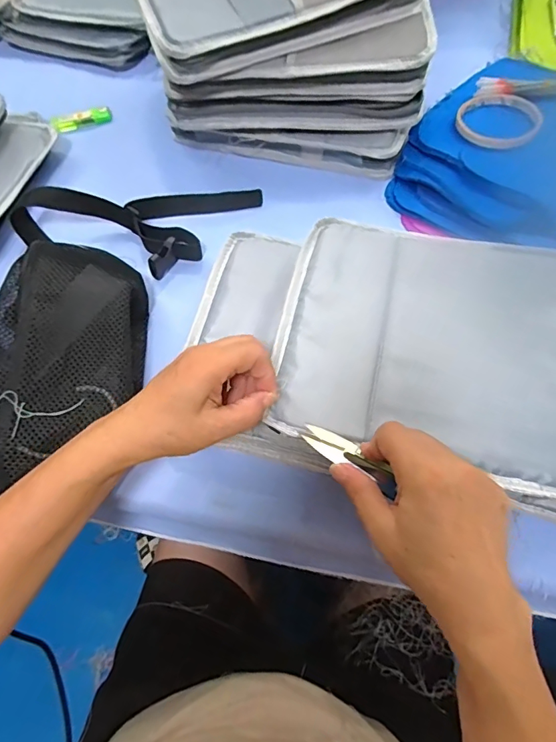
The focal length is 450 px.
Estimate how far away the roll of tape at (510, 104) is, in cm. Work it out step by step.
Edges: (455, 118), (542, 124)
Real size ≈ 9.6 cm
Size in pixels = √((542 − 455)² + (124 − 118)²) = 87 px
Depth = focal length × real size / size in pixels = 450 × 9.6 / 87 = 49.7 cm
